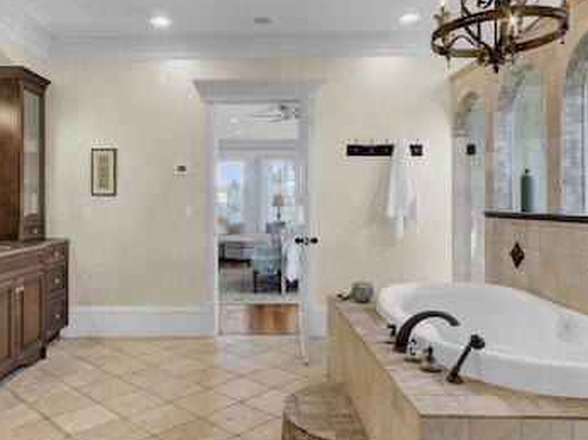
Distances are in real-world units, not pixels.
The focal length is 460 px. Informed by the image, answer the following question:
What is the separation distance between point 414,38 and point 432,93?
504 millimetres

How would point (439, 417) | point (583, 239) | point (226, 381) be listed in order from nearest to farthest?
point (439, 417)
point (583, 239)
point (226, 381)

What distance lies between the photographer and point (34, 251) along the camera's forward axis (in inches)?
125

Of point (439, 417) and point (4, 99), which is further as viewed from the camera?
point (4, 99)

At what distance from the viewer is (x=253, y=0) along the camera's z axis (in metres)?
3.22

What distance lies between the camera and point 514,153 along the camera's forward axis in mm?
3623

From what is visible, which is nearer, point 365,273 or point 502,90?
point 502,90

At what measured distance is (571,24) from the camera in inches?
108

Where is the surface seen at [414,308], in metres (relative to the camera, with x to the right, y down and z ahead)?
(0.71, 0.53, 2.78)

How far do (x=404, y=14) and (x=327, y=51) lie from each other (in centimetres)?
72

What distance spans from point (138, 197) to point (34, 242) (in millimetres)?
905

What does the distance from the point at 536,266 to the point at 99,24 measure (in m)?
3.61

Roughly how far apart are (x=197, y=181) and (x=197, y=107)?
65 centimetres

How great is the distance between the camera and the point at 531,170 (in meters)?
3.61

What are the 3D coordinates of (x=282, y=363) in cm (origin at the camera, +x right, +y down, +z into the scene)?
(-10, 105, 337)

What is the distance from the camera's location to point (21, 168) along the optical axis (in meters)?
3.41

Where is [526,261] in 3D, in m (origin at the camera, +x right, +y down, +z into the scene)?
(1.40, 0.25, 2.86)

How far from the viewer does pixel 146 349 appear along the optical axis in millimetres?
3610

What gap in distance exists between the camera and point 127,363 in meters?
3.30

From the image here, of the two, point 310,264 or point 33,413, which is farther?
point 310,264

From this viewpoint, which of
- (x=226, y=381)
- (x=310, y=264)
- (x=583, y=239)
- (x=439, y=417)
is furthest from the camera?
(x=310, y=264)

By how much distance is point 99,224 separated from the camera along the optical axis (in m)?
3.94

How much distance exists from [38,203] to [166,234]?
1096mm
